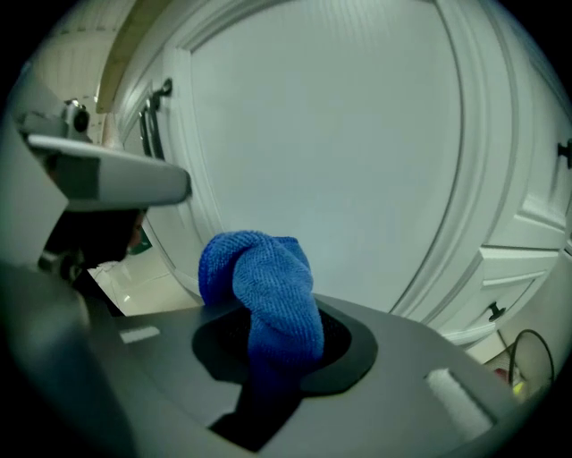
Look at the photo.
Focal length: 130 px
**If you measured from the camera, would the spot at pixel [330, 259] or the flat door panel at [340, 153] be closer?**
Pretty sure it's the flat door panel at [340, 153].

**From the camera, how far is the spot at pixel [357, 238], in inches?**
It's roughly 3.9 inches from the lens.

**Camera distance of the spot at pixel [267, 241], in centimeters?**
8.1 centimeters from the camera.

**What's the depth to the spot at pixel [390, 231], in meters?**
The depth is 0.086 meters.

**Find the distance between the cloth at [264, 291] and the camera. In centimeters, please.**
The depth is 7.5 centimeters.

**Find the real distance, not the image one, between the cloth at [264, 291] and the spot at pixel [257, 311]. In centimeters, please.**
Approximately 1.4 centimeters.

